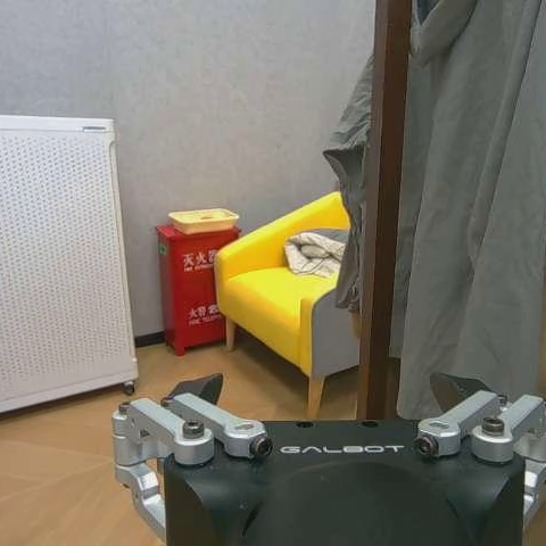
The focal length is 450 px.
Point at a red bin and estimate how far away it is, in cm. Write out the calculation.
Location: (192, 319)
Edge pixels: (194, 345), (198, 234)
Size in pixels = √((198 − 194)² + (345 − 234)²) = 111 px
Physical size ≈ 52.3 cm
Depth = focal length × physical size ÷ size in pixels = 450 × 52.3 ÷ 111 = 212.0 cm
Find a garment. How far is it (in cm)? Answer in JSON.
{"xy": [480, 99], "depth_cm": 52.7}
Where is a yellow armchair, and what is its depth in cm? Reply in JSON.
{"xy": [286, 307], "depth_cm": 164.4}
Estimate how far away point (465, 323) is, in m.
0.51
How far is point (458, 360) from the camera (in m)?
0.52
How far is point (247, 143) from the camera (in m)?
2.20
